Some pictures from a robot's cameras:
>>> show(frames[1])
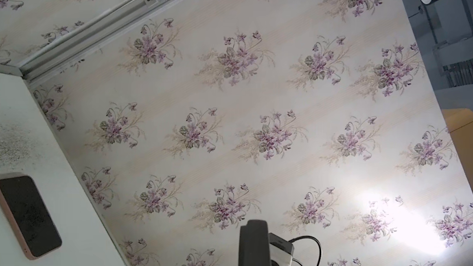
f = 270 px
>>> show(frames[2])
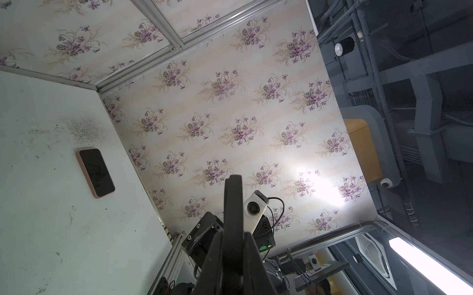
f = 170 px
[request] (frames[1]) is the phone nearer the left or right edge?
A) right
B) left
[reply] B
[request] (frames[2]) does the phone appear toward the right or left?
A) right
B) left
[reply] B
